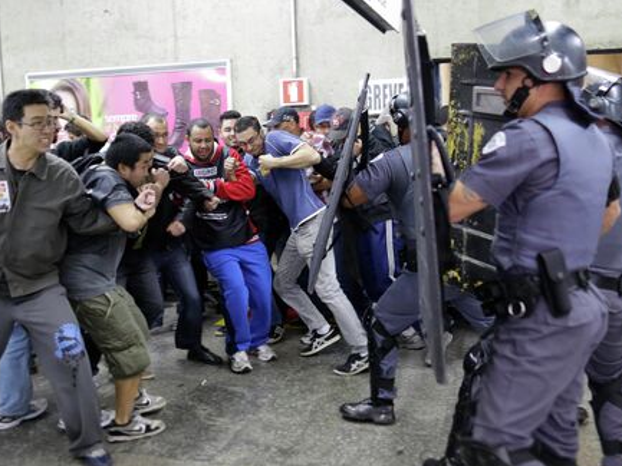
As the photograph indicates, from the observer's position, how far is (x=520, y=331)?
2.41m

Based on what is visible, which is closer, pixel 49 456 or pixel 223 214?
pixel 49 456

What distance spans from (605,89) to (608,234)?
980 millimetres

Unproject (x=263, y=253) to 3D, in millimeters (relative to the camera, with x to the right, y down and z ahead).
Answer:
(-341, 145, 5173)

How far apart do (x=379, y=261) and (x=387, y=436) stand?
7.16 feet

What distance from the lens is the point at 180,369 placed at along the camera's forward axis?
16.6 feet

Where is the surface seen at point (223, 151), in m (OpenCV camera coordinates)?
(-0.65, -0.61, 5.37)

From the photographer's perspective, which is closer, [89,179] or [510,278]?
[510,278]

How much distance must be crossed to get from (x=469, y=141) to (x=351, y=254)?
991 mm

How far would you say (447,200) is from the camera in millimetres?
2610

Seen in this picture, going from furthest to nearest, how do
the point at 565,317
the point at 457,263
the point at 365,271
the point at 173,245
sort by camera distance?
the point at 365,271, the point at 173,245, the point at 457,263, the point at 565,317

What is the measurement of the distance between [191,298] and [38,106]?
1.98 meters

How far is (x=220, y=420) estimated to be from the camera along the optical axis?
4.08m

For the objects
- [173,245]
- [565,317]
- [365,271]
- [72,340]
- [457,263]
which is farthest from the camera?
[365,271]

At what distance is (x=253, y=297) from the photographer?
5.17 metres

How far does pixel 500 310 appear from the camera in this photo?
98.2 inches

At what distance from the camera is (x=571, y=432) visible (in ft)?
8.73

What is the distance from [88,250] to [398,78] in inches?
178

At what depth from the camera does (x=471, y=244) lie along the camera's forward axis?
3990 millimetres

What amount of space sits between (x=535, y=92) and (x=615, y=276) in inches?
41.0

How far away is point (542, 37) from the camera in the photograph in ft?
8.10

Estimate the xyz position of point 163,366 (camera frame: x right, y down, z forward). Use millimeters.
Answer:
(-1059, 956, 5135)

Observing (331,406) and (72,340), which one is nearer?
(72,340)
